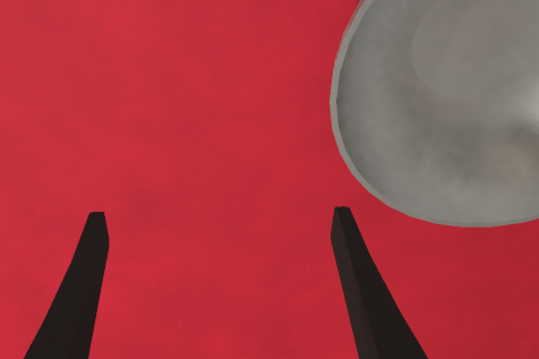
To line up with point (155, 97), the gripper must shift left.
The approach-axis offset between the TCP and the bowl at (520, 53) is 13.8cm.
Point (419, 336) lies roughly 32.6cm from the fingertips.
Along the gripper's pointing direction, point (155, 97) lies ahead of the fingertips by 14.0cm.
